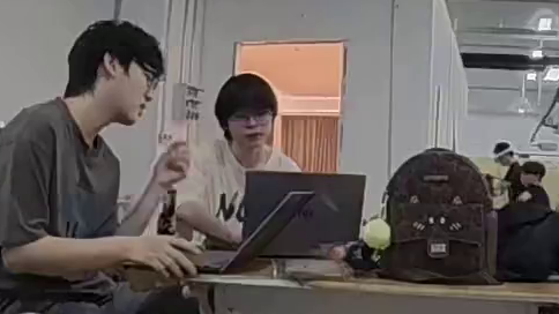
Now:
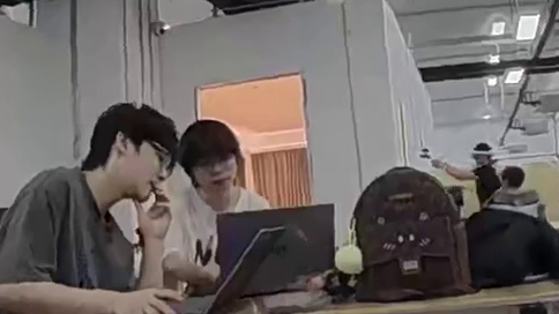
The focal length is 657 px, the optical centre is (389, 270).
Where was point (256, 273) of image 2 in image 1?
[280, 234]
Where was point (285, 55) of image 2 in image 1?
[330, 22]
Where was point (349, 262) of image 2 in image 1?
[376, 237]
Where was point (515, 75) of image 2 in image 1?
[555, 73]
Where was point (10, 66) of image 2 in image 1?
out of view
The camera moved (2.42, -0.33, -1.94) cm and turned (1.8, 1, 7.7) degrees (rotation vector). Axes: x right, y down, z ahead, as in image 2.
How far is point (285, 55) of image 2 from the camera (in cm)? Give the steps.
Same point in image 1: (330, 22)
Lens distortion: too large to triangulate
Depth ≈ 601.4 cm
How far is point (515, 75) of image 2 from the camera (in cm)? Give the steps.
Same point in image 1: (555, 73)
Lens distortion: too large to triangulate
Depth ≈ 796.1 cm
